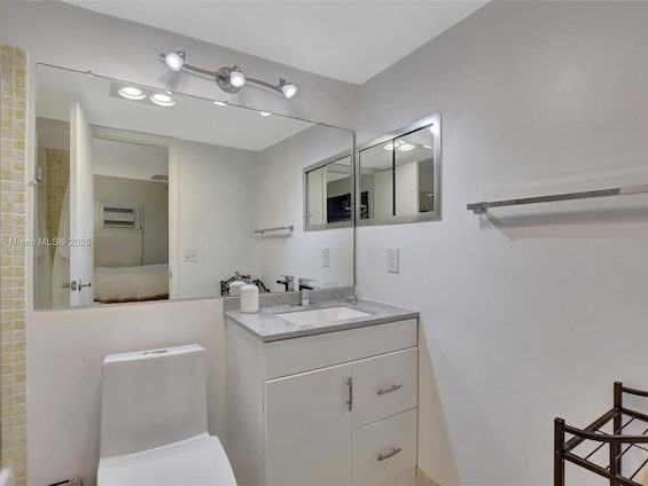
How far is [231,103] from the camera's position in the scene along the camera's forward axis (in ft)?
5.83

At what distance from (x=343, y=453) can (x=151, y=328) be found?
3.51 ft

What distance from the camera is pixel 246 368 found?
58.4 inches

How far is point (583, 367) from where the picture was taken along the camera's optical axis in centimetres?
118

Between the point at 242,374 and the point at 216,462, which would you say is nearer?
the point at 216,462

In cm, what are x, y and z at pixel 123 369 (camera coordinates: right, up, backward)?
(-83, -53, -134)

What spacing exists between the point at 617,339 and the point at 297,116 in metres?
1.79

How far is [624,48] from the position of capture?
1089 millimetres

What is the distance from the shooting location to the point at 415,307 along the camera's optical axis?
5.91 feet

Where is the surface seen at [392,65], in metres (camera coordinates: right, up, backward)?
(0.40, 1.03, -1.94)

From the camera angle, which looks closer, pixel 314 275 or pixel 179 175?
pixel 179 175

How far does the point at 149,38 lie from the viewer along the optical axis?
1567mm

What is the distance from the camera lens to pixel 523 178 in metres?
1.34

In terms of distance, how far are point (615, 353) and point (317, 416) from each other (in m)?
1.10

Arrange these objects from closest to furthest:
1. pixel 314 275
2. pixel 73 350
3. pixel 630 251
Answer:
pixel 630 251
pixel 73 350
pixel 314 275

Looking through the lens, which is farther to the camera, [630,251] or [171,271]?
[171,271]

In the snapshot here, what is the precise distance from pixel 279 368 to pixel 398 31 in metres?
1.68

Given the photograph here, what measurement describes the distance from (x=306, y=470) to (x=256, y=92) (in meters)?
1.91

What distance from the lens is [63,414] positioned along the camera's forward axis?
4.54 feet

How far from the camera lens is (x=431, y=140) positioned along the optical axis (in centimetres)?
172

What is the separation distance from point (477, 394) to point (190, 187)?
1.70 m

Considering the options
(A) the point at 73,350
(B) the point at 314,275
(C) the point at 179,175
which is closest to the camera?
(A) the point at 73,350

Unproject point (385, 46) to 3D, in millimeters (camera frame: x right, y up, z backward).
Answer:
(326, 1047, -1775)
